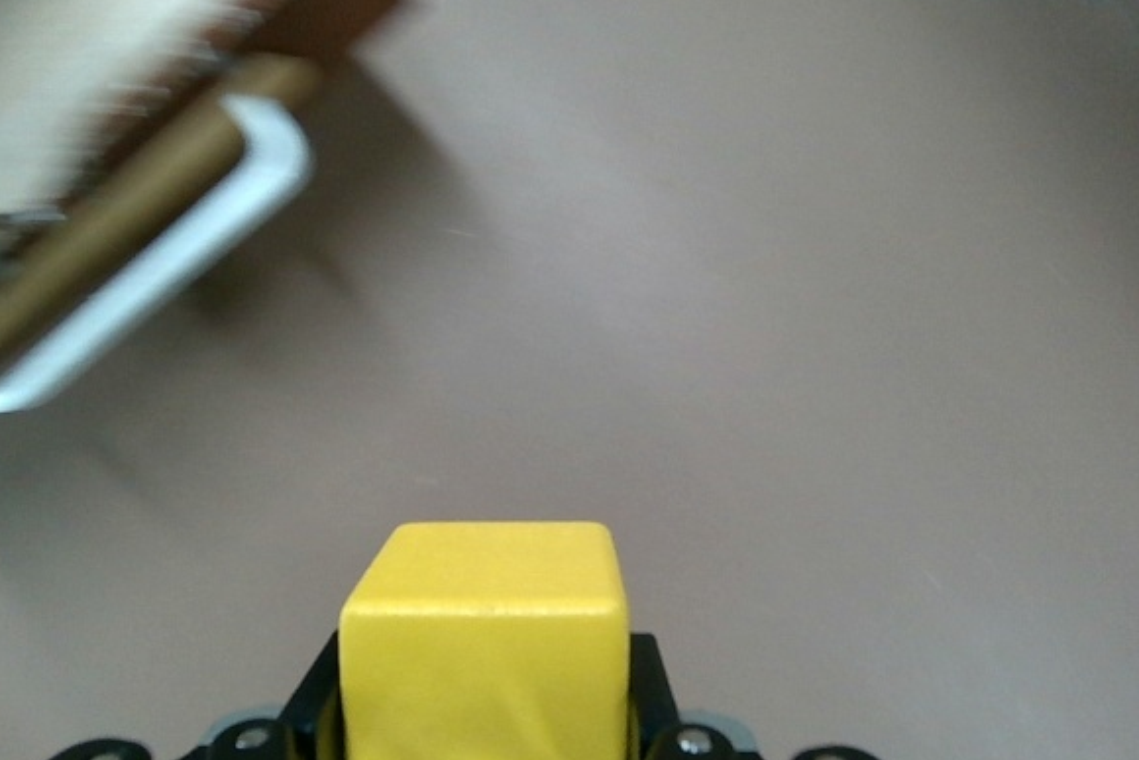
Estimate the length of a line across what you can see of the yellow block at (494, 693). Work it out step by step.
Actual size: about 5.0 cm
Edge pixels: (342, 693), (625, 693)
Size in the image = 625 - 342 = 283 px
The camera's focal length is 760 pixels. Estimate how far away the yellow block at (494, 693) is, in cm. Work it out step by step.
Distance = focal length * actual size / size in the image = 760 * 5.0 / 283 = 13.4 cm
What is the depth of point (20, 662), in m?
0.441
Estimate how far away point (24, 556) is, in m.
0.441
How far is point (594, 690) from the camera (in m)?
0.132
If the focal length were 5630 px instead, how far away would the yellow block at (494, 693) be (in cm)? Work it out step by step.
Distance = focal length * actual size / size in the image = 5630 * 5.0 / 283 = 99.5 cm
